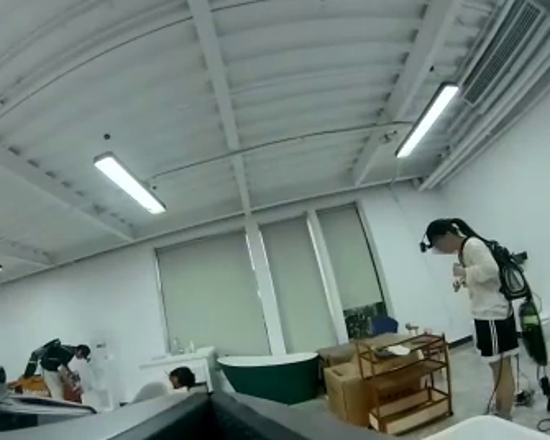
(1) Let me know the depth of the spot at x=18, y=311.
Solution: 3159 mm
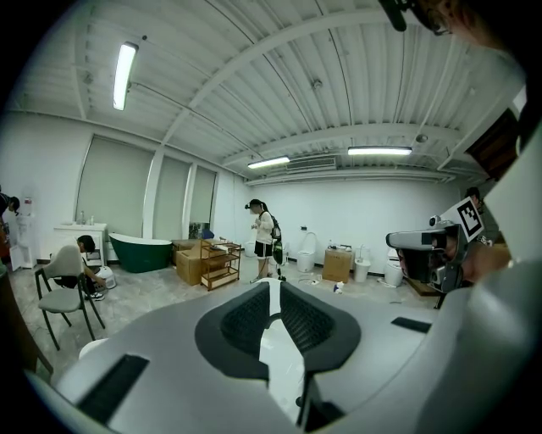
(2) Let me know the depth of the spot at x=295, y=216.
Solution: 3931 mm
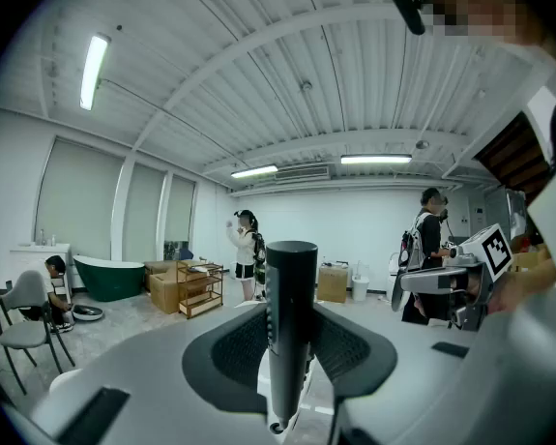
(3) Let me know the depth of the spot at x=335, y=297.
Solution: 2569 mm
